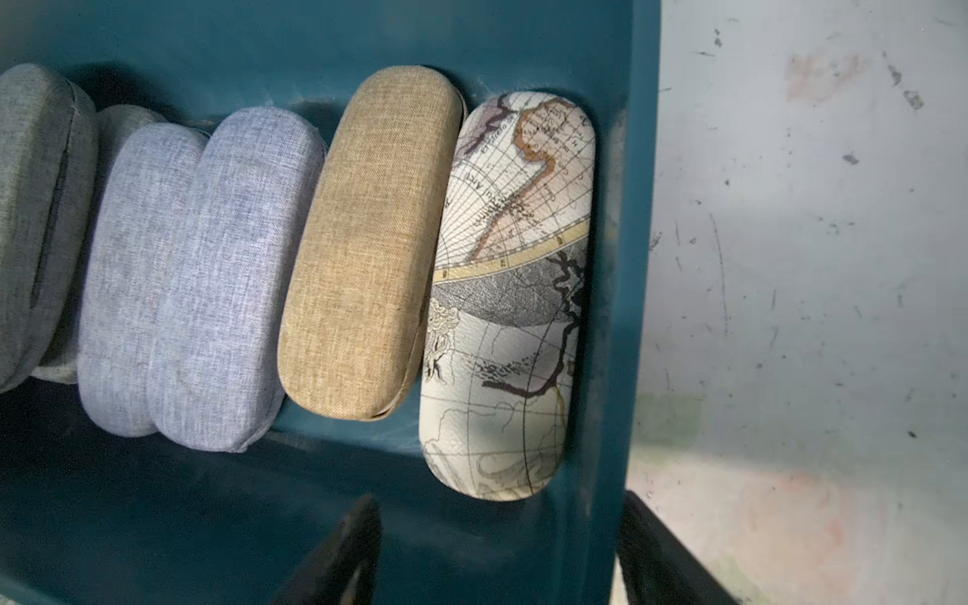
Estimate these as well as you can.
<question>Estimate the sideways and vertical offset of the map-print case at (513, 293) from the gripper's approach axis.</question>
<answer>1.0 cm right / 3.5 cm up</answer>
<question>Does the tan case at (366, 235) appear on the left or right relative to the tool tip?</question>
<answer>Left</answer>
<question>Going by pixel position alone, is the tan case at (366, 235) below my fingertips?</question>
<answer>No</answer>
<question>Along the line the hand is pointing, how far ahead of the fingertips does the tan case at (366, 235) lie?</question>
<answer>About 7.9 cm</answer>
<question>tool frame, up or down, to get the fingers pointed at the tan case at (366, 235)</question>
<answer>Up</answer>
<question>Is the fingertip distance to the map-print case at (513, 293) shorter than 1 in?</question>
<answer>No</answer>
